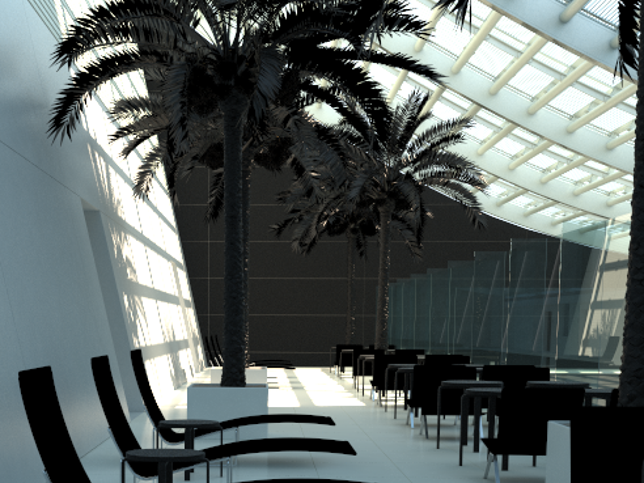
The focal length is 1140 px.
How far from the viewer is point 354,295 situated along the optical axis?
1425 inches

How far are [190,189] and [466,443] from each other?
26.8 m

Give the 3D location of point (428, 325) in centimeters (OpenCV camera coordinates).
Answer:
(232, 184, 2544)

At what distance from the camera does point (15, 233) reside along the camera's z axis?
36.4 feet

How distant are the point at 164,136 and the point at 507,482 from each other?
99.6 ft

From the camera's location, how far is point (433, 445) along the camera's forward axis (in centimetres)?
1351

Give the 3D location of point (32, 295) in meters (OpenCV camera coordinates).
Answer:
(-2.85, 0.50, 11.19)

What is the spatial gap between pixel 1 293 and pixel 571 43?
44.7 feet

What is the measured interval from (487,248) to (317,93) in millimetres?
24793

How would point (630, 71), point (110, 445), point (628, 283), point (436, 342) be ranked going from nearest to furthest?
point (628, 283)
point (110, 445)
point (630, 71)
point (436, 342)

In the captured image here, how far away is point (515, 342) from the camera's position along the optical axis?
16944 millimetres

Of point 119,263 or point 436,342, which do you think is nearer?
point 119,263

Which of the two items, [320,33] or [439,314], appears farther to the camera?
[439,314]

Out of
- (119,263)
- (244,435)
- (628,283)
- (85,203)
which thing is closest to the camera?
(628,283)

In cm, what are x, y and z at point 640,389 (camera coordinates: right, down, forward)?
(239, 113, 885)

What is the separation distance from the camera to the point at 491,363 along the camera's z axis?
777 inches

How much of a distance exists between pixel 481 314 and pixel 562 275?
5.69m

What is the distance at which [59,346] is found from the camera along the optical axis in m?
12.0

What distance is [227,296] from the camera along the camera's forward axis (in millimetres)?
14537

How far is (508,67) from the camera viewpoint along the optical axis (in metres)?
25.6

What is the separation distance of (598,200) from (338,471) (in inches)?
933

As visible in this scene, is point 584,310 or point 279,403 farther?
point 279,403

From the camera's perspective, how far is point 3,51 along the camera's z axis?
12.9 m
